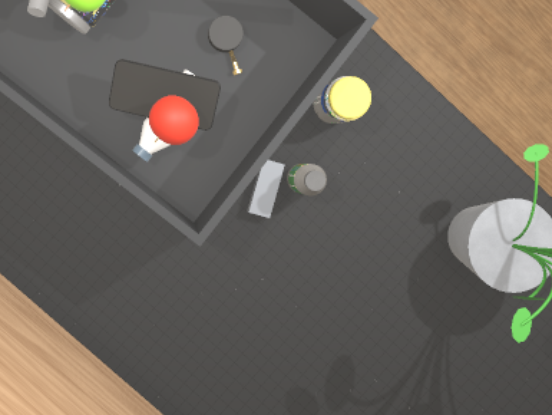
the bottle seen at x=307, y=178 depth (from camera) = 1030 mm.
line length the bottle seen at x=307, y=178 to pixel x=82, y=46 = 410 mm.
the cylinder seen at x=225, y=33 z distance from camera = 1074 mm.
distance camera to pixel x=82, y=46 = 1063 mm.
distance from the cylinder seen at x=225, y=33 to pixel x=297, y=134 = 198 mm.
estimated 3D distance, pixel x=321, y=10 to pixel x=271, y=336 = 523 mm.
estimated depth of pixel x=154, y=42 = 1080 mm.
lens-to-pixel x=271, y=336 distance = 1148 mm.
